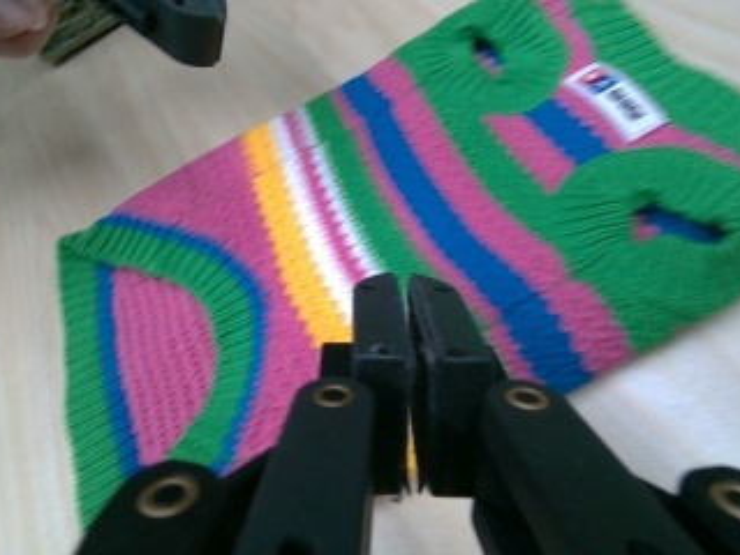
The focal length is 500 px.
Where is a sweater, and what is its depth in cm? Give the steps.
Pixel: (509, 195)
Edge pixels: (71, 434), (730, 87)
Size in pixels = √((730 − 71)² + (434 − 87)²) = 745 px
True size ≈ 27.1 cm
Depth = focal length × true size / size in pixels = 500 × 27.1 / 745 = 18.2 cm
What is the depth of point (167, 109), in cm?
27.0
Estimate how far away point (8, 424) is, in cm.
20.5
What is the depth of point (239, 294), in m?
0.194
